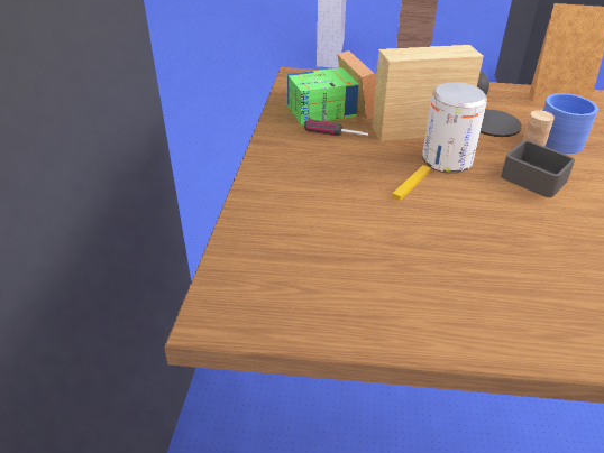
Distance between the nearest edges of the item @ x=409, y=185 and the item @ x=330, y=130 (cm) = 10.8
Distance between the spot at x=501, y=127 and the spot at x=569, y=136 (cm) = 11.1
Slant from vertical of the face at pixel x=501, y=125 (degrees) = 90
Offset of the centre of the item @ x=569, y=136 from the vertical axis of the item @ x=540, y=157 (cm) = 13.2
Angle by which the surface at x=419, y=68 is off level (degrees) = 90
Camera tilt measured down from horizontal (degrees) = 39
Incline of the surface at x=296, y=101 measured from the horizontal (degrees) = 90
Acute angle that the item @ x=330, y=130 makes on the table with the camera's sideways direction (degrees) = 16
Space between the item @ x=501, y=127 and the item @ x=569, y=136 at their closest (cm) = 2.6
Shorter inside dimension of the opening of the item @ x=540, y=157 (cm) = 5.8
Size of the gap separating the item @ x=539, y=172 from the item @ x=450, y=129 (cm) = 4.3
